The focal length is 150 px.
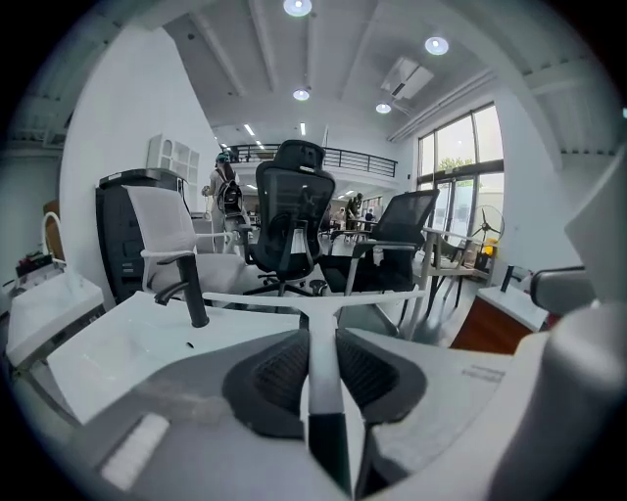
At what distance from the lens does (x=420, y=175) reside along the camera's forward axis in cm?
407.8

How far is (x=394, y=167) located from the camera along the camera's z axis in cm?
487.4

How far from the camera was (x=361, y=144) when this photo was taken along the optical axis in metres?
4.730

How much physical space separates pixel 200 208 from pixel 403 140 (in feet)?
21.928

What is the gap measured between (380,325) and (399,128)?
260.78 inches

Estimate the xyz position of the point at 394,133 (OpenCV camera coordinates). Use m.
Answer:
(2.815, -4.341, 4.091)

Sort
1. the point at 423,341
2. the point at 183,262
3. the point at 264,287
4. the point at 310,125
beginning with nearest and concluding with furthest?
1. the point at 183,262
2. the point at 423,341
3. the point at 264,287
4. the point at 310,125

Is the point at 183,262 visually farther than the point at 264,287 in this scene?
No

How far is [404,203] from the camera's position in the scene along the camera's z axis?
2.826 ft

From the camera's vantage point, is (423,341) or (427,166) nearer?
(423,341)

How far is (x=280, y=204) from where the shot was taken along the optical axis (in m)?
0.806

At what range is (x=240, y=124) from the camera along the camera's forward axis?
4584mm

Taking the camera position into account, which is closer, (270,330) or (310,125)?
(270,330)

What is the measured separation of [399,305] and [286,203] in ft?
4.214

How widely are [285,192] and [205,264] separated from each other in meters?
0.612

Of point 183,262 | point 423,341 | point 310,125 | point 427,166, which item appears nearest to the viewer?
point 183,262

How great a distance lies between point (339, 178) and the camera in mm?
5018

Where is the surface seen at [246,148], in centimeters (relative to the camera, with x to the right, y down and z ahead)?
(-289.8, -438.6, 504.2)

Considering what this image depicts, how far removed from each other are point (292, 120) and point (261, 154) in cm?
181.8

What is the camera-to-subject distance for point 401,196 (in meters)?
0.930

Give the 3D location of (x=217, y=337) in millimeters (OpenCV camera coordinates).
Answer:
(-222, 188, 268)

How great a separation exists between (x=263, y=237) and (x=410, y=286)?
2.934 feet

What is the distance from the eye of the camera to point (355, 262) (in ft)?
2.039
